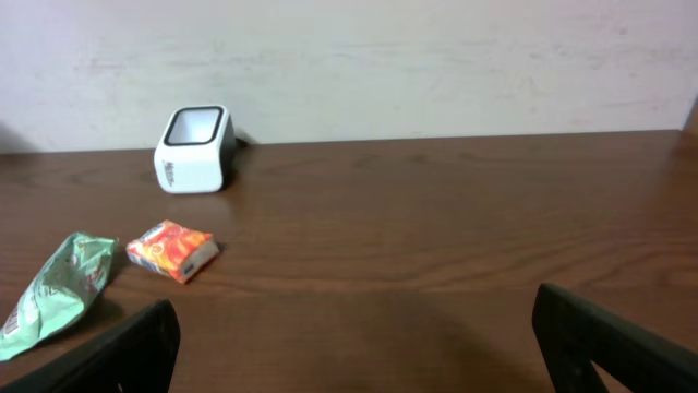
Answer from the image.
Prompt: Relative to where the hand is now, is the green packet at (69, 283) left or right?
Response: left

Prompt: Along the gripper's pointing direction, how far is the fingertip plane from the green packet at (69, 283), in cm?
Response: 16.3

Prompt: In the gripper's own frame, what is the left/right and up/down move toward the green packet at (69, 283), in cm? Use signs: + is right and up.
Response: (-23.3, -11.9)

